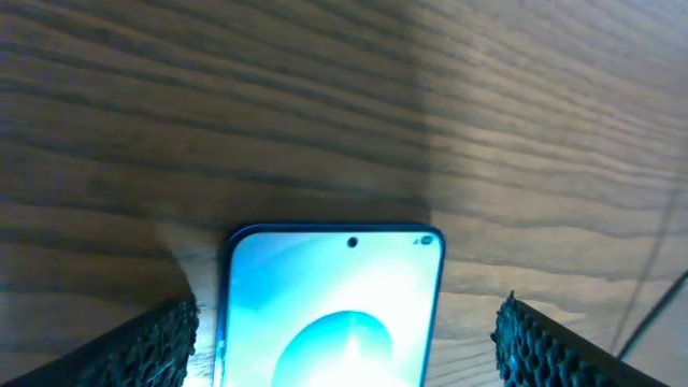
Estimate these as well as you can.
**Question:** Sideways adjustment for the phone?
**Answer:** left 0.4 centimeters

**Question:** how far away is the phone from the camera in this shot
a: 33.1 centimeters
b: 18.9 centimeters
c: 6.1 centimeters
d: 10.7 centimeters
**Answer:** d

